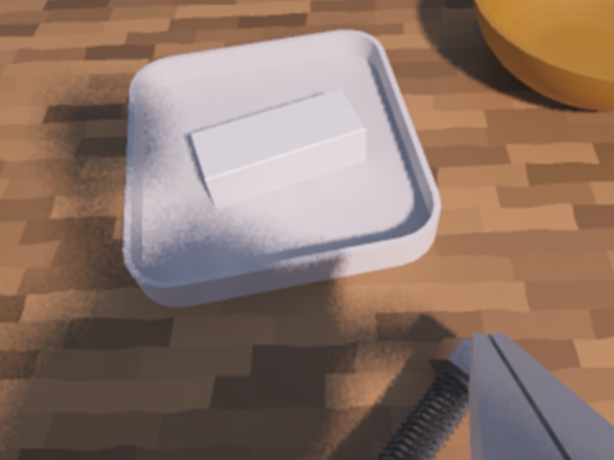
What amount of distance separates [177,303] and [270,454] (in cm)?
7.2

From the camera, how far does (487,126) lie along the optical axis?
0.28 metres

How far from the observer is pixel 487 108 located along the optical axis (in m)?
0.28

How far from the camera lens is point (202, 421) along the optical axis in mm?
210

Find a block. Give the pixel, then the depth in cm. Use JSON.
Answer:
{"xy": [280, 148], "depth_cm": 24.7}

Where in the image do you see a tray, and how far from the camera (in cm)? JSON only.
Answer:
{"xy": [284, 216], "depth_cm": 25.4}

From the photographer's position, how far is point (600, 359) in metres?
0.21

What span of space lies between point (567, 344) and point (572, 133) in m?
0.12

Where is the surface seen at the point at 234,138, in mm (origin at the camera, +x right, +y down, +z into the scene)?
(-33, -42, 253)

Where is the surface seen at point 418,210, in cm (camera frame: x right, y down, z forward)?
(5.1, -0.9, 25.0)

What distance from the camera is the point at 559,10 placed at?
314 mm

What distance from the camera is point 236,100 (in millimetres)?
299

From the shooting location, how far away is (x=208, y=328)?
9.09 inches

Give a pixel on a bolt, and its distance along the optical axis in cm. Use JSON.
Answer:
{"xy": [416, 437], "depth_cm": 18.1}

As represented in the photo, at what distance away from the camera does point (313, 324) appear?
8.94 inches
